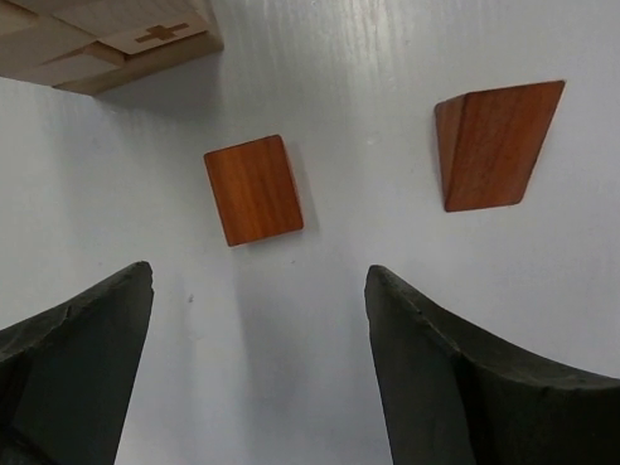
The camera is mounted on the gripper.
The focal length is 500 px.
The breadth of the reddish-brown block is about 3 cm.
The reddish-brown block seen at (255, 189) lies at a distance from the reddish-brown wedge seen at (494, 144) of about 8 cm.
Relative to the camera, the reddish-brown block sits at a depth of 18 cm.
